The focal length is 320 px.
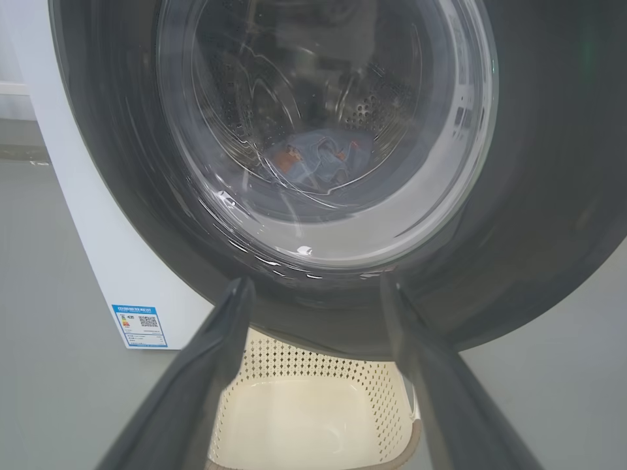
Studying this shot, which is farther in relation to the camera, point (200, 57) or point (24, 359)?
point (24, 359)

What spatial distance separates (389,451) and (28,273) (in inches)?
31.08

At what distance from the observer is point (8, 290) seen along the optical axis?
0.659m

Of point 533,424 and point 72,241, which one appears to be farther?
point 72,241

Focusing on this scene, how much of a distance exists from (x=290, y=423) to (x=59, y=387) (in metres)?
0.372

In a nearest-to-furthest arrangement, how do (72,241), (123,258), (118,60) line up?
(118,60) < (123,258) < (72,241)

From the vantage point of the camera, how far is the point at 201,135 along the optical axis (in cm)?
37.7

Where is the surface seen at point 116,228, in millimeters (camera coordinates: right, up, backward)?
(-248, 9, -414)

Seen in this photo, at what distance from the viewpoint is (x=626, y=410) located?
538mm

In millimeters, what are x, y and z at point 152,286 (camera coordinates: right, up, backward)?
(-233, -75, -478)

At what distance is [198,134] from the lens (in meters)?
0.373

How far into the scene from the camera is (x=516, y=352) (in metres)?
0.628

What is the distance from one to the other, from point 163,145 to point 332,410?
462mm

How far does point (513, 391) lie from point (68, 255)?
3.150 ft

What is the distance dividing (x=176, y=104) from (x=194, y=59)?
0.049 metres

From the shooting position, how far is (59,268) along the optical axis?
0.711m

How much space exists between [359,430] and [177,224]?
0.410 meters

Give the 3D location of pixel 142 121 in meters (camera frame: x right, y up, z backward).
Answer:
(-0.171, 0.114, -0.325)

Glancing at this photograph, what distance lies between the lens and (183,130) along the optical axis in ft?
1.172

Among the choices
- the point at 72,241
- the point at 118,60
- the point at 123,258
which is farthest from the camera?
the point at 72,241

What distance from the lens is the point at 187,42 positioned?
1.026ft

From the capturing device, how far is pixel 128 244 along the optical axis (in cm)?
43.0

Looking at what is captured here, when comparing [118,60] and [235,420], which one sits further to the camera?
[235,420]
